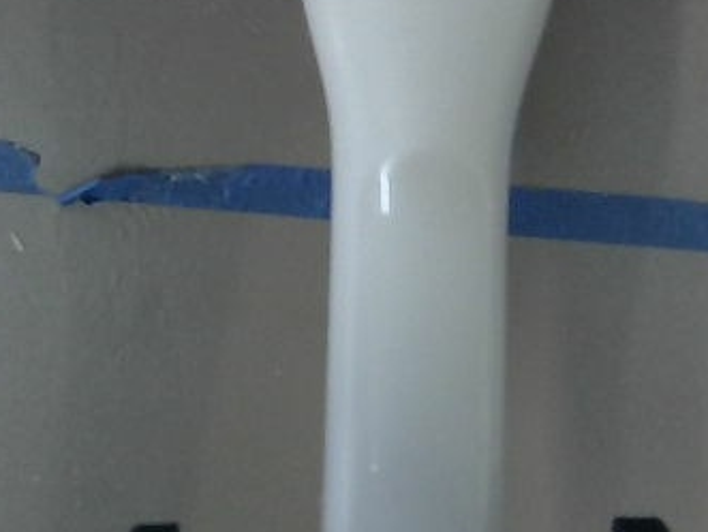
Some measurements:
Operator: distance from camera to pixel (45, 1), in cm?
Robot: 17.3 cm.
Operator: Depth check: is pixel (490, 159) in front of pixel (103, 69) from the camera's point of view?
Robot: Yes.
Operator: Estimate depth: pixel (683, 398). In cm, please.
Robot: 20.3 cm.
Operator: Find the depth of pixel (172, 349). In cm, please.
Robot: 19.8 cm.
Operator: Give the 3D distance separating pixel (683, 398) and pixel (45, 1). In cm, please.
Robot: 14.6 cm.
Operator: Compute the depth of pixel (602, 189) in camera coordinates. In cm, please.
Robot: 18.8 cm.
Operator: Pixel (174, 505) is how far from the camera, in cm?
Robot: 21.0 cm.
